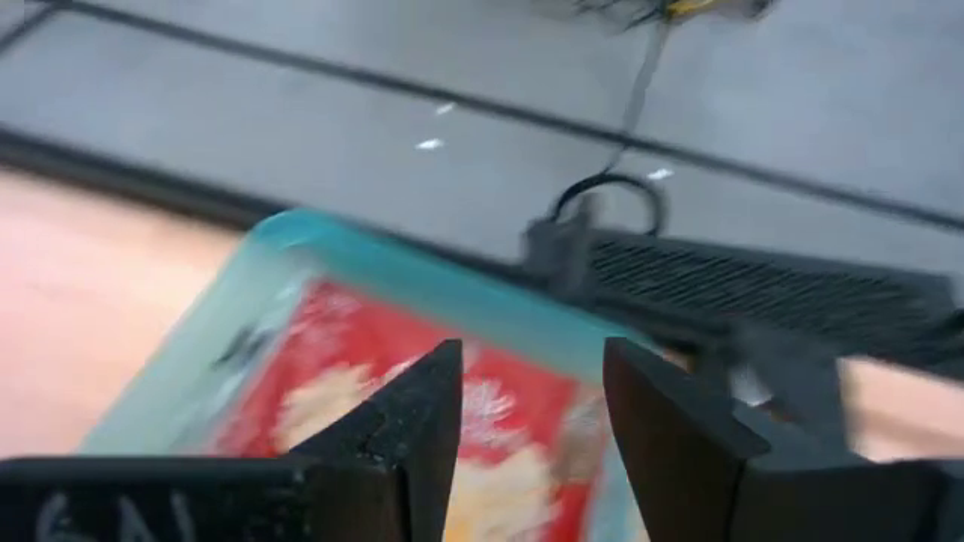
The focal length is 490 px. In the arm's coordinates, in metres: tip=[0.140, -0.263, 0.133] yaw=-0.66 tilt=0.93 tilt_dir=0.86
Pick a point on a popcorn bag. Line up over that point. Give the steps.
Popcorn bag: pixel (353, 341)
Spot straight below the gripper: (495, 452)
Error right in the picture ~ -0.061 m
Error up in the picture ~ 0.044 m
Picture right, in the arm's axes = (cos(yaw), sin(yaw)) = (cos(-0.66), sin(-0.66)) = (0.790, -0.613)
Picture up, in the arm's axes = (-sin(yaw), cos(yaw)) = (0.613, 0.790)
Move = error right * picture right + error up * picture up = -0.061 * (0.790, -0.613) + 0.044 * (0.613, 0.790) = (-0.021, 0.072) m
Target = tip + move = (0.140, -0.263) + (-0.021, 0.072) = (0.119, -0.191) m
Distance to move = sqrt((-0.021)**2 + 0.072**2) = 0.075 m
Lined up to begin with (within 0.02 m)? 0.075 >= 0.02, so no
